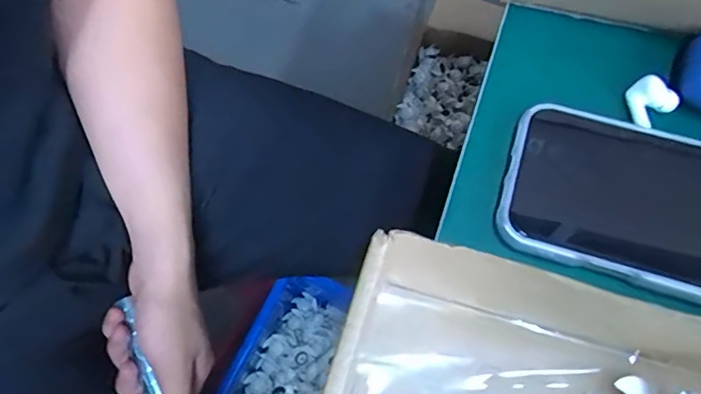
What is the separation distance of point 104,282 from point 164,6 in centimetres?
21.9

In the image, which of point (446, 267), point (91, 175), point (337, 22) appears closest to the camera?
point (446, 267)

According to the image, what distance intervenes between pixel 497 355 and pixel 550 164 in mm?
225

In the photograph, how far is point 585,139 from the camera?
0.385m

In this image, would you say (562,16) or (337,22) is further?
(337,22)

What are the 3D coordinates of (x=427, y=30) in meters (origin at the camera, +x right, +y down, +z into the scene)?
(0.158, -0.341, 1.050)

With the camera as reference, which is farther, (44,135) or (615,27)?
(44,135)

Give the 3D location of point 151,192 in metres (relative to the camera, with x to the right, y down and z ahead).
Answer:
(-0.149, -0.003, 0.384)

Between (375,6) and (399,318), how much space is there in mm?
1173

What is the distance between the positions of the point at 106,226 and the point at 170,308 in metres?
0.087

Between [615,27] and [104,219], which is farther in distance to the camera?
[104,219]

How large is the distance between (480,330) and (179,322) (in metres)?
0.247

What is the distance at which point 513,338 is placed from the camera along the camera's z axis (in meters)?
0.235

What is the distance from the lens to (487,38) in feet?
3.431

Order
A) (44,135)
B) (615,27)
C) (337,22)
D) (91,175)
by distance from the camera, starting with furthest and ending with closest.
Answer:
(337,22) → (91,175) → (44,135) → (615,27)

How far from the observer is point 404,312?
9.39 inches

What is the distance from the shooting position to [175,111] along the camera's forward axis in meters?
0.398

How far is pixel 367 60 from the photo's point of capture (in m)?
1.215

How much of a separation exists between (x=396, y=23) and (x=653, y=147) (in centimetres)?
95.2

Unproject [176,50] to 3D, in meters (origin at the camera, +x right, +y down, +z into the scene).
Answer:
(-0.133, -0.112, 0.393)

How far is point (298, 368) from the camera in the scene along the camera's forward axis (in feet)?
2.763

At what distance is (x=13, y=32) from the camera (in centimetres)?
29.1

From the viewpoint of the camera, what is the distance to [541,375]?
8.98 inches
